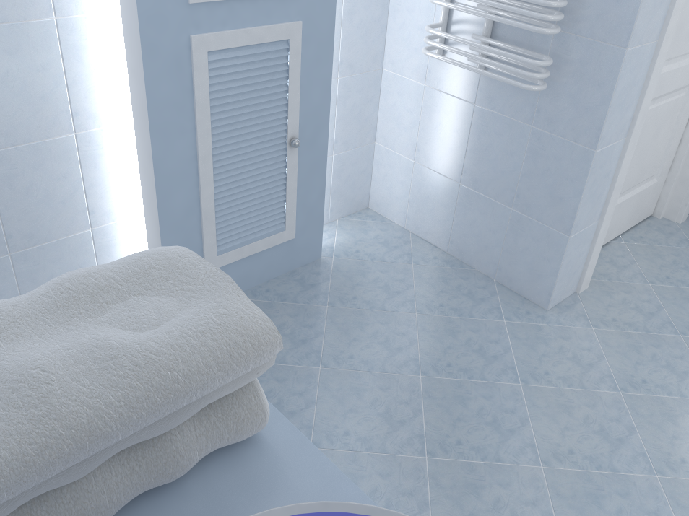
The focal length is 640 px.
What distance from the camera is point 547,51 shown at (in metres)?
2.11

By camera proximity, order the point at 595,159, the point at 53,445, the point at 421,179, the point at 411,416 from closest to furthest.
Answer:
1. the point at 53,445
2. the point at 411,416
3. the point at 595,159
4. the point at 421,179

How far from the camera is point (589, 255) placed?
2481 millimetres

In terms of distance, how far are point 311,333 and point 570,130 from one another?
3.69 ft

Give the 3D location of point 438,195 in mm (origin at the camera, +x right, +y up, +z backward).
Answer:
(397, 265, -2690)

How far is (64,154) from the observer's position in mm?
1930

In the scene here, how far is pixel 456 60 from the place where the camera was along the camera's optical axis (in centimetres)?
223

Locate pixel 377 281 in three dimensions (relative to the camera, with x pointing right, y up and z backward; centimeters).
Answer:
(13, -9, -255)

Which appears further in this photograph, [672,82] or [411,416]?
[672,82]

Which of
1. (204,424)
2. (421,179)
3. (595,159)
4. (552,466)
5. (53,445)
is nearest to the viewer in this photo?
(53,445)

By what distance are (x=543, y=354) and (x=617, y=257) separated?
2.80 ft

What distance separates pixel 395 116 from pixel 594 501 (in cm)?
167

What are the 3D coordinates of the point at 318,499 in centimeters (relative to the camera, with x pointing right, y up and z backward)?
(-3, -24, -63)

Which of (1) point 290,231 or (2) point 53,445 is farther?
(1) point 290,231

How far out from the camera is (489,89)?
91.7 inches

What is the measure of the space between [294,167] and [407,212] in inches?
28.9

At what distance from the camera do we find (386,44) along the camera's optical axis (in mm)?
2628

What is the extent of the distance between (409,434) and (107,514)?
1.42 meters

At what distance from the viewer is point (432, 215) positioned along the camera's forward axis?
9.05 feet

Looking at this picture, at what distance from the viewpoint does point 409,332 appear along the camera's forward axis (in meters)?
2.30

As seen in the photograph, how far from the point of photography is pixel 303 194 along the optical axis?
242cm

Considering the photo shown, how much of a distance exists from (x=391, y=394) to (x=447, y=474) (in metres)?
0.33

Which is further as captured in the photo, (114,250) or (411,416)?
(114,250)
